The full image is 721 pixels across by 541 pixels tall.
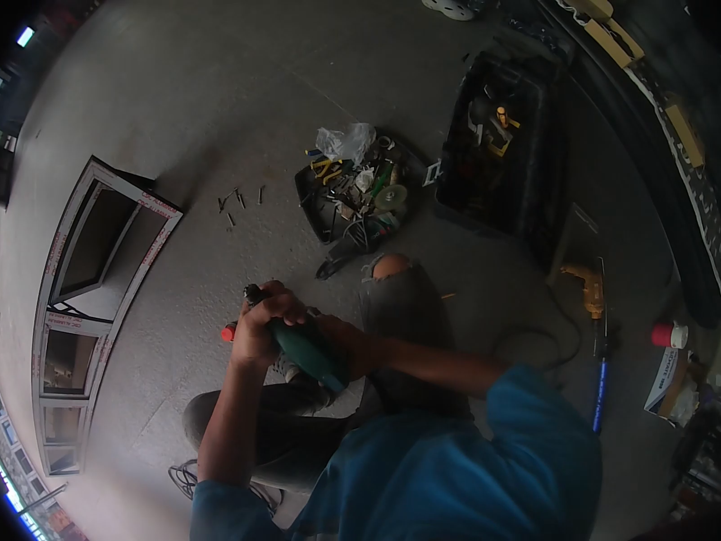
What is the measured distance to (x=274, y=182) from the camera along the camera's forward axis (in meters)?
0.809

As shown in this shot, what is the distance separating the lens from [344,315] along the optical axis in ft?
2.610

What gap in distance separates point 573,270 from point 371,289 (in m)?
0.759

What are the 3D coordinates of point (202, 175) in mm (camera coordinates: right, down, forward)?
(-561, -339, 824)

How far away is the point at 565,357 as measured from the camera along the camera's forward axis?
779mm

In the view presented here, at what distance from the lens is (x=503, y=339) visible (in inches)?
30.99

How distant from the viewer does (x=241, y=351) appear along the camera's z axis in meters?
0.302

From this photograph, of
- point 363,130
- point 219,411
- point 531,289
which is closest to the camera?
point 219,411

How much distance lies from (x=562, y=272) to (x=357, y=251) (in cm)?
69.7

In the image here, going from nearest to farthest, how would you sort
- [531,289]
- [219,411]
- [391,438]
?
[219,411]
[391,438]
[531,289]

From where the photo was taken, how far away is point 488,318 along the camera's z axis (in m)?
0.778

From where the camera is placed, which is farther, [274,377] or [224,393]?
[274,377]

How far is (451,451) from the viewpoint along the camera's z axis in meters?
0.248

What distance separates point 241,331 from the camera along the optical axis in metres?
0.291

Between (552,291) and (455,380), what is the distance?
2.084 ft

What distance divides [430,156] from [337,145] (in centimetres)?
31.1

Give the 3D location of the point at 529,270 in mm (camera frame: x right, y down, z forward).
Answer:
(543, -1, 773)

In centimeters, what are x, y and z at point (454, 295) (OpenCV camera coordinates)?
(27.3, 7.2, 77.1)

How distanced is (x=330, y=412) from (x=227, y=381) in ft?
1.854

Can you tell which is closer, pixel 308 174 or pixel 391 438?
pixel 391 438

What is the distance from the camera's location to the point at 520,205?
64.1 centimetres

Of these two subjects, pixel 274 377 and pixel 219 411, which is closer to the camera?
pixel 219 411

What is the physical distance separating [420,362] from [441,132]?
728mm
